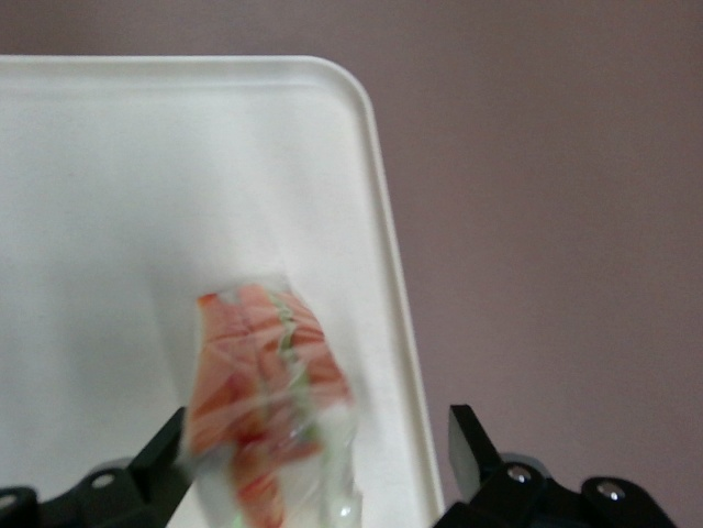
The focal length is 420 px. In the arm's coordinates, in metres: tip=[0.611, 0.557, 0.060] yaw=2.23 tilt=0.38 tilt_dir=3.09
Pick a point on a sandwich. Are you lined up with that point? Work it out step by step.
Sandwich: at (269, 402)
Where the gripper would land: (329, 410)
Offset right in the image ≈ -0.023 m
Offset up in the image ≈ 0.006 m
Image right, in the arm's axes = (cos(yaw), sin(yaw)) = (cos(2.23), sin(2.23)) = (-0.612, 0.790)
Image up, in the arm's axes = (-sin(yaw), cos(yaw)) = (-0.790, -0.612)
Move = offset right × image right + offset up × image up = -0.023 × (-0.612, 0.790) + 0.006 × (-0.790, -0.612) = (0.009, -0.022) m
Goal = tip + move = (0.611, 0.557) + (0.009, -0.022) = (0.620, 0.535) m
Length of the move = √(0.009² + (-0.022)²) = 0.024 m
Lined up (within 0.02 m)? 0.024 ≥ 0.02, so no
